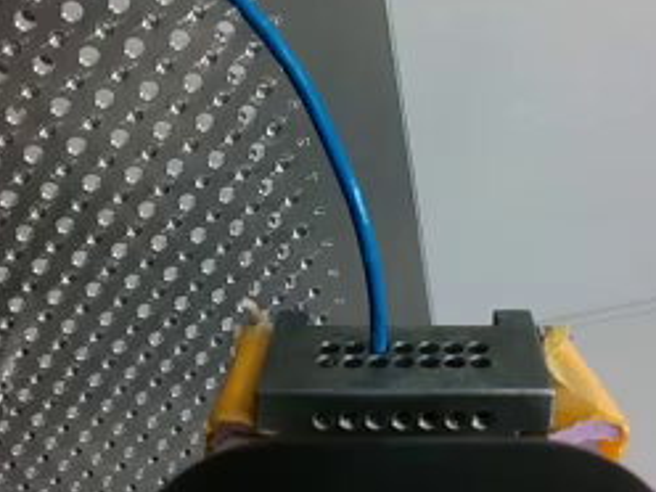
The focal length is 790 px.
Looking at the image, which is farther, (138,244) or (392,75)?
(138,244)

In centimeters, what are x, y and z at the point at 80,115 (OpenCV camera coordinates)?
(-11.2, -6.0, 37.4)

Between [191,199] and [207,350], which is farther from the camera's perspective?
[207,350]

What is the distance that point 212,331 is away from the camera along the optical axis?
0.449 metres

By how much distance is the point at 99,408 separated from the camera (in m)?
0.474

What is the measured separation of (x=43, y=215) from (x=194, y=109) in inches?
3.72

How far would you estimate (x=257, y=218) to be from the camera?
0.411 m

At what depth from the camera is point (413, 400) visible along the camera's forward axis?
4.10 inches

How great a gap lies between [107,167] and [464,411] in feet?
1.037

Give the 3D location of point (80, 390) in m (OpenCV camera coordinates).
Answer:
(-0.139, 0.082, 0.466)

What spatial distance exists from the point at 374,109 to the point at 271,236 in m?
0.088

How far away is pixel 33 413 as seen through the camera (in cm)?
47.3

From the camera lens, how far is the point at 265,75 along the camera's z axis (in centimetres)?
36.9

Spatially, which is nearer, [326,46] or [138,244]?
[326,46]

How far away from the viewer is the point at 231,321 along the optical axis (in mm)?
447

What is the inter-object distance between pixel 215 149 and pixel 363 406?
0.297 meters

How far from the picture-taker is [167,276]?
1.407 ft
